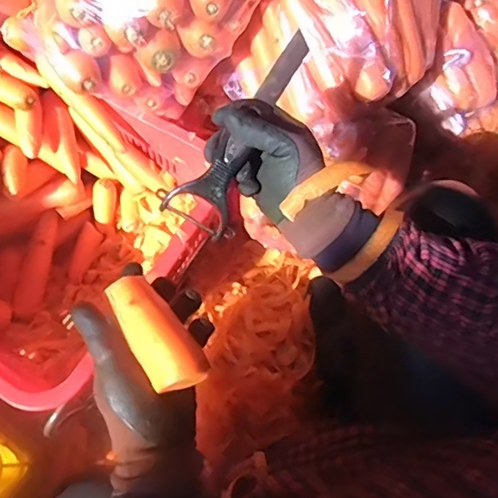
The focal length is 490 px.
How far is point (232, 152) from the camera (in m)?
0.424
